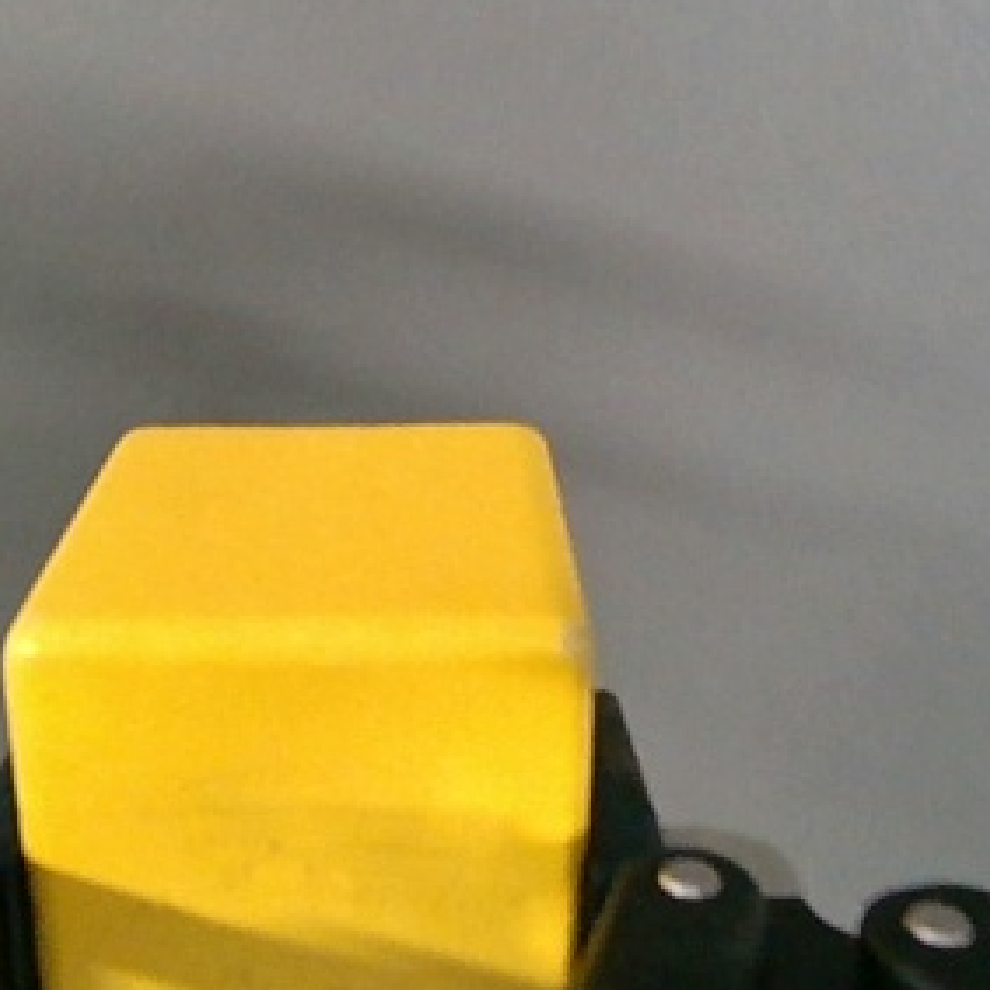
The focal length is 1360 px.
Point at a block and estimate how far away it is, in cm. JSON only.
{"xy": [299, 655], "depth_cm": 11.4}
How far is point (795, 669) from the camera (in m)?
0.29
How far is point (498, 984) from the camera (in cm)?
12.0
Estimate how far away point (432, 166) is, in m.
0.28
